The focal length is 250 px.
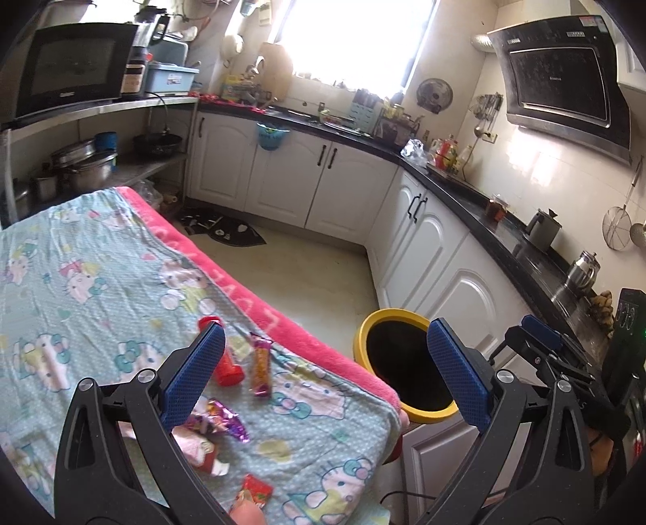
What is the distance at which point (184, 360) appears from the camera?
0.247 feet

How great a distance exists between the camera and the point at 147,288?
0.991ft

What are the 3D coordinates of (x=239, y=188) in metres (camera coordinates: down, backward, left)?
(-0.427, -1.447, 0.516)

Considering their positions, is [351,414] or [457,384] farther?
[351,414]

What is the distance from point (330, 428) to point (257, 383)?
101 millimetres

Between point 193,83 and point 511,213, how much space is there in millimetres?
1977

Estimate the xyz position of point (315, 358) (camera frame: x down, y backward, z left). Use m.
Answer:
(0.138, -0.318, 0.010)

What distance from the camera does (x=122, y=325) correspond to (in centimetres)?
23.9

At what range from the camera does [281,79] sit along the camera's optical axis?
147.8 cm

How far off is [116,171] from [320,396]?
1277 millimetres

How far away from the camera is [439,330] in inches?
3.82

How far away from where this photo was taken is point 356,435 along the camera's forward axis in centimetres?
23.9

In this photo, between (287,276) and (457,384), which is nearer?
(457,384)

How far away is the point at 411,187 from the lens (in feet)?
3.778

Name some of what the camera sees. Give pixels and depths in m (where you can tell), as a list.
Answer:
- red tube [228, 366]: 0.246 m
- red packet [256, 491]
- purple foil wrapper [222, 416]: 0.197 m

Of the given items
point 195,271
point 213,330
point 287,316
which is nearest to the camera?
point 213,330

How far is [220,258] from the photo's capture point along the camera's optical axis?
1.258m

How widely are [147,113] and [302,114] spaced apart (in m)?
1.091
